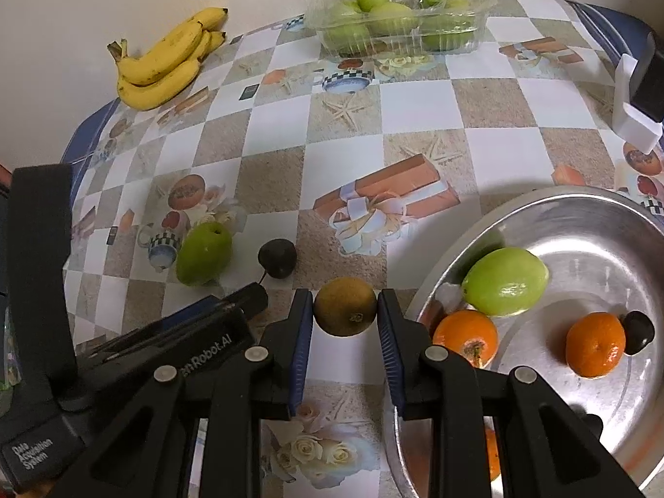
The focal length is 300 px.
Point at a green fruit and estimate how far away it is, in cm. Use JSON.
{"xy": [509, 278], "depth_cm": 13.6}
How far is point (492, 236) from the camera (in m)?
0.153
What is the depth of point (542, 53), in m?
0.223
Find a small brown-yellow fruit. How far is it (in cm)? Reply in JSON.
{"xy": [344, 307], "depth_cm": 11.2}
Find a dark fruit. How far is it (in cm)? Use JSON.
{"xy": [276, 256], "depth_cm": 19.6}
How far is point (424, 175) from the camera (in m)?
0.207
